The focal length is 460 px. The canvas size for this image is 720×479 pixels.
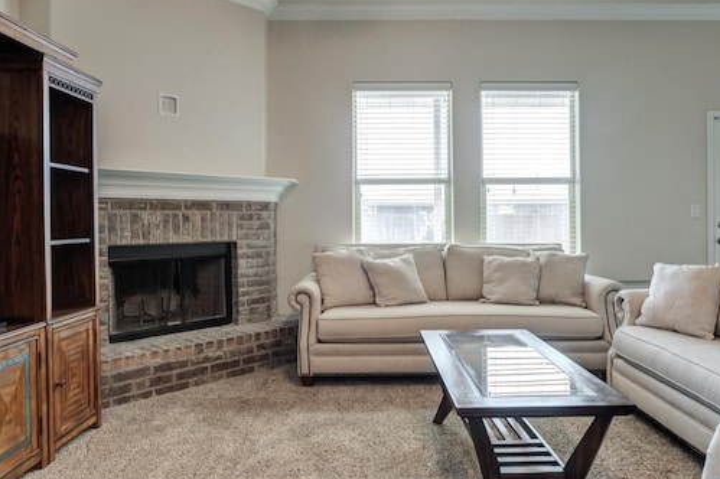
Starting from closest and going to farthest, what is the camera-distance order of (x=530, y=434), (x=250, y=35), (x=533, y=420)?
1. (x=530, y=434)
2. (x=533, y=420)
3. (x=250, y=35)

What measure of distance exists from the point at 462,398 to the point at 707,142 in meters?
3.91

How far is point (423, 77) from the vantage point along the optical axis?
405cm

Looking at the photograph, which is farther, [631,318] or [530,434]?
[631,318]

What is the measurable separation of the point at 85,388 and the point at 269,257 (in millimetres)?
1722

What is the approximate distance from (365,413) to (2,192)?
219cm

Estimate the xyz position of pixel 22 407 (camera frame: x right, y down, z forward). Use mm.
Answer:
(-1476, 733, 2072)

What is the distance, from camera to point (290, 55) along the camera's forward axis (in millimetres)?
4042

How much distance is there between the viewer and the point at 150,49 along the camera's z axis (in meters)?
3.36

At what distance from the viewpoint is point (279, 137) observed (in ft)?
13.4

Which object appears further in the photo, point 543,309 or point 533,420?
point 543,309

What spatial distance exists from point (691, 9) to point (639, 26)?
1.51ft

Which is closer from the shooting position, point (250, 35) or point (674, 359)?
point (674, 359)

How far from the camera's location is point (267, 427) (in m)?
2.56

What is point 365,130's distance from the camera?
4124 millimetres

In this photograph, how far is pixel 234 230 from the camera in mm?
3729

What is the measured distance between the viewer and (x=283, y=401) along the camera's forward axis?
2.93 metres

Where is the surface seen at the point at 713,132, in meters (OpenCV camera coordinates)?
(3.17, -0.97, 4.04)

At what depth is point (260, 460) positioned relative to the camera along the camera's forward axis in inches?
87.3

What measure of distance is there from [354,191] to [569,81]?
2163 millimetres

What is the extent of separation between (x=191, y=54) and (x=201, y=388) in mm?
2480

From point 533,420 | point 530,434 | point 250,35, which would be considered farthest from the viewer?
point 250,35

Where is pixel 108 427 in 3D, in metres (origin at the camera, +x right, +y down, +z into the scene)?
(-1.38, 1.03, 2.60)
